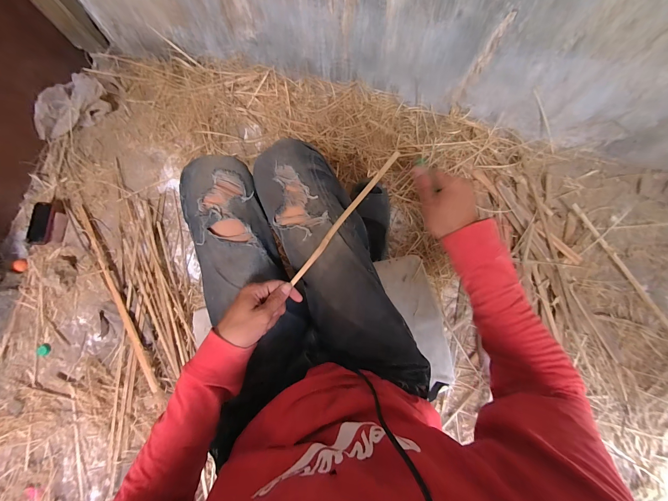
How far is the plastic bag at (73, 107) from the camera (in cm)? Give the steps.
Edges: (33, 119), (106, 91)
True size ≈ 26.6 cm
Size in the image = √((106 - 33)² + (119 - 91)²) = 78 px
Focal length ≈ 280 px
Distance from the camera = focal length · true size / size in the image = 280 · 26.6 / 78 = 95.5 cm
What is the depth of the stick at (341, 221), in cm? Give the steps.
Edges: (397, 151), (290, 285)
True size ≈ 26.5 cm
Size in the image = √((397 - 290)² + (285 - 151)²) = 171 px
Distance from the camera = focal length · true size / size in the image = 280 · 26.5 / 171 = 43.4 cm
